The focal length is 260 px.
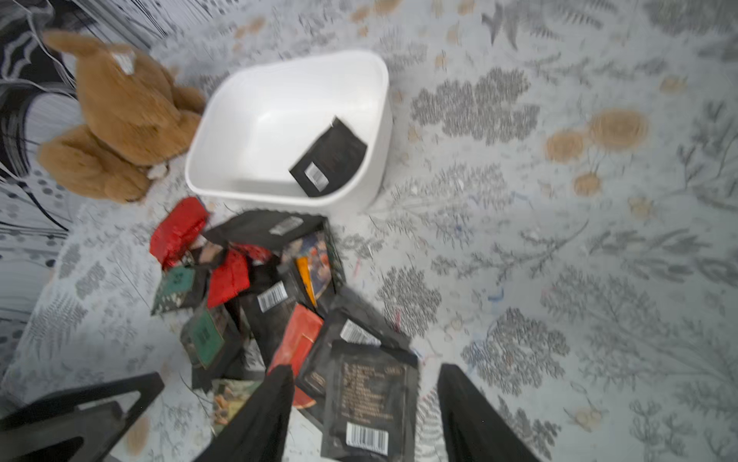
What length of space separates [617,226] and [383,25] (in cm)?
35.1

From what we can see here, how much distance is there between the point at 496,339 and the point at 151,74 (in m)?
0.522

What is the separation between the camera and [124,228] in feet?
1.426

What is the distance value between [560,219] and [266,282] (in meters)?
0.275

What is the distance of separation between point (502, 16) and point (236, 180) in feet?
1.247

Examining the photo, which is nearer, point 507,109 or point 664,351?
point 664,351

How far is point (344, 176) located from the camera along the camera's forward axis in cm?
29.3

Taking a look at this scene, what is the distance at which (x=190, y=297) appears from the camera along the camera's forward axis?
1.077 feet

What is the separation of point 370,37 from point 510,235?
312 millimetres

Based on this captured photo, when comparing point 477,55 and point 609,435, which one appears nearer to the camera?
point 609,435

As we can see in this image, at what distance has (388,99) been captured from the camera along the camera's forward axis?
243 millimetres

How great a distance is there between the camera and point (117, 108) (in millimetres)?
346

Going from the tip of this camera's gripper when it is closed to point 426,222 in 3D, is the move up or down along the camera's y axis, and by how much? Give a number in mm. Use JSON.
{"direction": "up", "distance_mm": 58}

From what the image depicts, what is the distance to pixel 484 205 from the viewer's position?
24.3 cm

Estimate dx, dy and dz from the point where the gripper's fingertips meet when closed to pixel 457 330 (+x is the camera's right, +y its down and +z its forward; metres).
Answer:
(0.078, 0.028, 0.126)

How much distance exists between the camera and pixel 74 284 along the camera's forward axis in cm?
43.6

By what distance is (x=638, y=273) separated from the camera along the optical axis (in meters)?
0.191

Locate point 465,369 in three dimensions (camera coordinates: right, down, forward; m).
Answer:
(0.082, 0.105, 0.211)

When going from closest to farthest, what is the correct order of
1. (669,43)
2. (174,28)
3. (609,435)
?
(609,435), (669,43), (174,28)

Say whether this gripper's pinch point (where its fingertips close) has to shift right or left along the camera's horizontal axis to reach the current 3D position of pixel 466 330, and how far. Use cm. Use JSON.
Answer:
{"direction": "right", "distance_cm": 8.5}

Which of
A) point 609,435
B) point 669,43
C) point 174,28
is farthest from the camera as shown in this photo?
point 174,28

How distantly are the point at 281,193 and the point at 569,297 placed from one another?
0.310m

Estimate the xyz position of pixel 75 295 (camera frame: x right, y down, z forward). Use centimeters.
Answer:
(-47.8, 10.0, 42.5)

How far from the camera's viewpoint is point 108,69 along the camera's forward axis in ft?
1.079

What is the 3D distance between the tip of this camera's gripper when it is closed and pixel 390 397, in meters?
0.150

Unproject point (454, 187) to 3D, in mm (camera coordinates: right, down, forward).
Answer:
(89, -40, 258)

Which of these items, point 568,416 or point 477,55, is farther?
point 477,55
